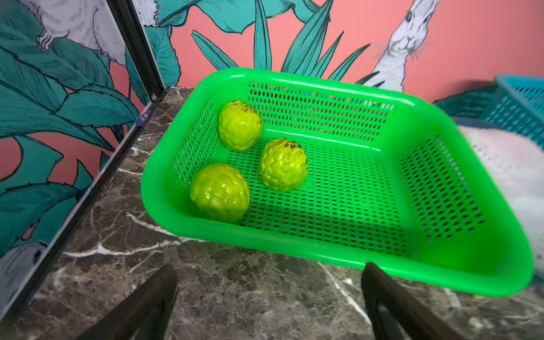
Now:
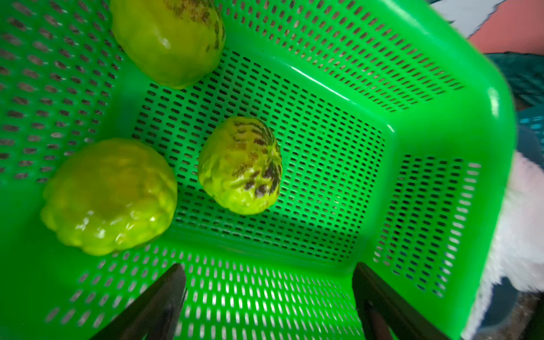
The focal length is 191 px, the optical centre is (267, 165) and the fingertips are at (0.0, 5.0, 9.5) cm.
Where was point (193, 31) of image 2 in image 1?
[251, 116]
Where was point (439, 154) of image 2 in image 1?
[416, 145]
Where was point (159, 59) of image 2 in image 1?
[239, 127]
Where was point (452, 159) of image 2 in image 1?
[425, 143]
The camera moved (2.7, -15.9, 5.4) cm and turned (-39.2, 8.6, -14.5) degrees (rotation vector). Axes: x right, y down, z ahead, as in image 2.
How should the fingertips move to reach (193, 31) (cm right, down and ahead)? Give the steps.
Match in image 1: (251, 116)
Lens distortion: small
Corrected for the turn = (251, 116) rotated by (39.2, -8.6, 14.5) degrees = (247, -108)
Shift in y = -108 - 31 = -139 px
Pixels from centre = -108 - 165 = -273 px
Depth = (focal length * move down - pixels from centre * move ahead) / shift = (191 * (-15.9) - (-273) * 5.4) / (-139) = (-3036.9 - (-1474.2)) / (-139) = -1562.7 / (-139) = 11.2 cm
Right of the camera ≈ -4.4 cm
Down from the camera ≈ -7.3 cm
Offset = (right, down, depth) - fingertips = (-4.4, -7.3, 11.2) - (0.0, 5.0, 9.5) = (-4.4, -12.3, 1.7) cm
If I closed now, would that point be between the fingertips? no
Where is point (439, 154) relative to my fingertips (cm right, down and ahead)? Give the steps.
Match in image 1: (416, 145)
Lens distortion: small
Corrected for the turn = (416, 145) rotated by (39.2, -8.6, 14.5) degrees = (425, 39)
Shift in y = 39 - 154 = -115 px
Pixels from centre = 39 - 165 = -126 px
Depth = (focal length * move down - pixels from centre * move ahead) / shift = (191 * (-15.9) - (-126) * 5.4) / (-115) = (-3036.9 - (-680.4)) / (-115) = -2356.5 / (-115) = 20.5 cm
Right of the camera ≈ 18.6 cm
Down from the camera ≈ -1.1 cm
Offset = (right, down, depth) - fingertips = (18.6, -1.1, 20.5) - (0.0, 5.0, 9.5) = (18.6, -6.1, 11.0) cm
If I closed now, would that point be between the fingertips? no
